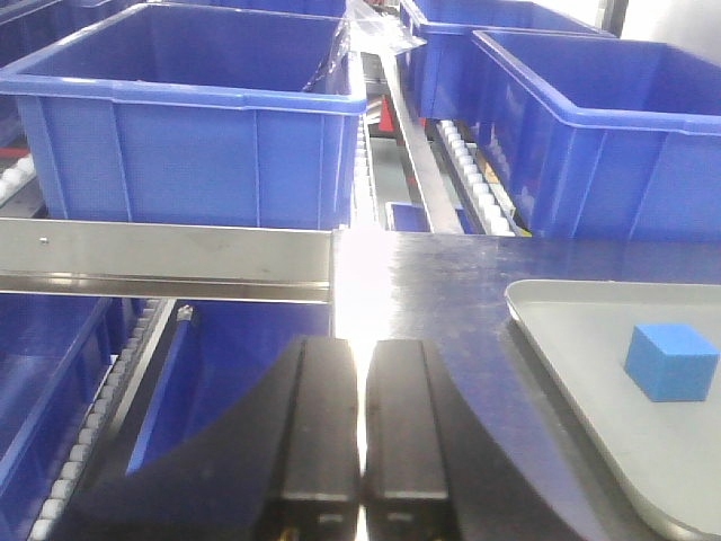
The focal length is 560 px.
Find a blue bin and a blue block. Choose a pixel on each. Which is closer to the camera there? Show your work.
Blue bin: at (201, 130), depth: about 54.1 cm
Blue block: at (671, 361), depth: about 32.9 cm
Comparison: 32.9 < 54.1
Closer to the camera: blue block
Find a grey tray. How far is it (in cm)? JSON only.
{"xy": [659, 448], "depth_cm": 31.4}
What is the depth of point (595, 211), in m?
0.59
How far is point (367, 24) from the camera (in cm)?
75.6
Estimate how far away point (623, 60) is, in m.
0.88
